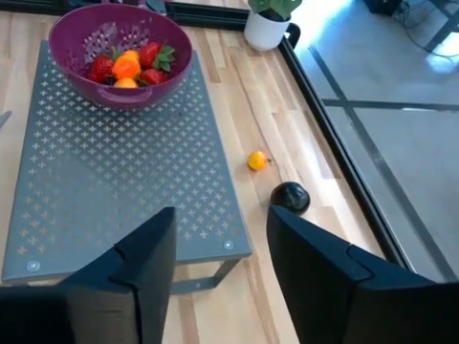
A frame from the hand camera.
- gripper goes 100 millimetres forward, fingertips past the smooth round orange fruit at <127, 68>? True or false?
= False.
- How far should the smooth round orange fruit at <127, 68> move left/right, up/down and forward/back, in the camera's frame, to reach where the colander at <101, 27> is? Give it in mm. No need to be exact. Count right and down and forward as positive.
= (-37, -58, 23)
